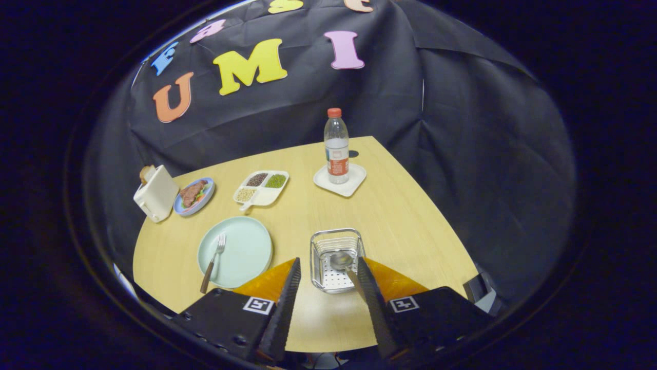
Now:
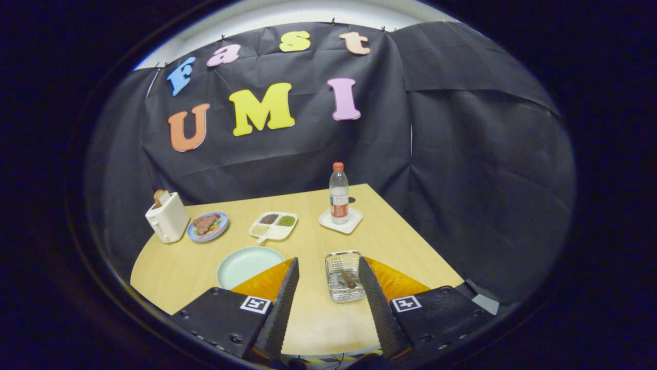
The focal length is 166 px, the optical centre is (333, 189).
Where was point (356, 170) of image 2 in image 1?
[360, 121]
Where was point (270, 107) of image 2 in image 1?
[259, 62]
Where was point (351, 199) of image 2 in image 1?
[352, 153]
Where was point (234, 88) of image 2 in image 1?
[218, 52]
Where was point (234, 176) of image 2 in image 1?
[224, 137]
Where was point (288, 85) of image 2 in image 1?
[279, 40]
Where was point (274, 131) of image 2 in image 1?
[265, 84]
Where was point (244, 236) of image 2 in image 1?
[228, 203]
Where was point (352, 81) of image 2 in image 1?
[353, 34]
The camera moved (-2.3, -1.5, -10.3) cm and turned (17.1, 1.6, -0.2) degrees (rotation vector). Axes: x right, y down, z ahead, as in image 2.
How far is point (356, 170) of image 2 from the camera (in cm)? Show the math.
In image 1: (360, 121)
Lens distortion: too large to triangulate
Depth: about 102.1 cm
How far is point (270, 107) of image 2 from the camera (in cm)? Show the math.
In image 1: (259, 62)
Lens distortion: too large to triangulate
Depth: about 75.8 cm
